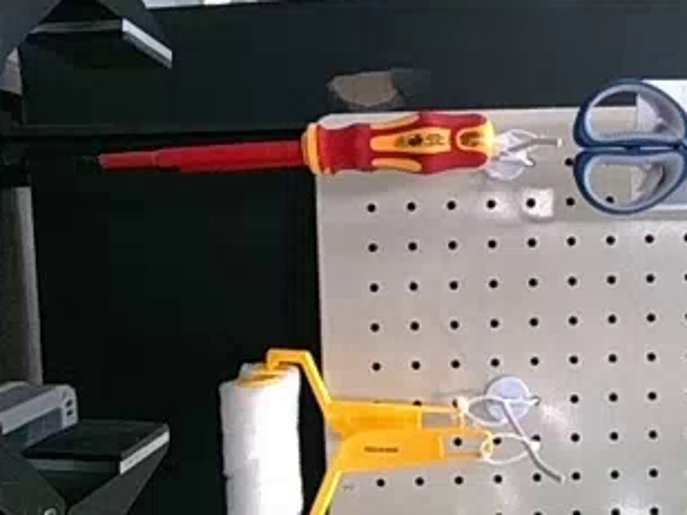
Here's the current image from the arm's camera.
1. How wide should I open the fingers to get around the handle at <665, 163>? Give it in centimeters. Just the number.
3.5
2. The length of the handle at <665, 163> is what? Give it in centimeters. Just the number.
5.6
